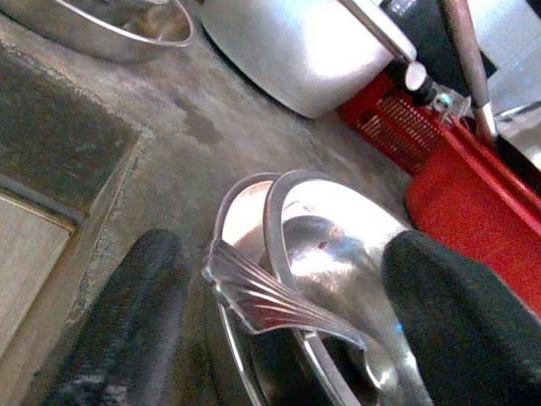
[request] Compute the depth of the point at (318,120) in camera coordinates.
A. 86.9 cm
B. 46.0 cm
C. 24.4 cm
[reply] B.
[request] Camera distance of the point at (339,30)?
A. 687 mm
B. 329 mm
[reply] B.
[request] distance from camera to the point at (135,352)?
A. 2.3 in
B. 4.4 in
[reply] A.
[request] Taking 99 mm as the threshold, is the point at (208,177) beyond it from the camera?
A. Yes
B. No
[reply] A.
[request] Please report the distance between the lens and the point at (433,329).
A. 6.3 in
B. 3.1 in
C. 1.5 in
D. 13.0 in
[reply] B.
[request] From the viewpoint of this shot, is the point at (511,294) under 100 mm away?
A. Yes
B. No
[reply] A.
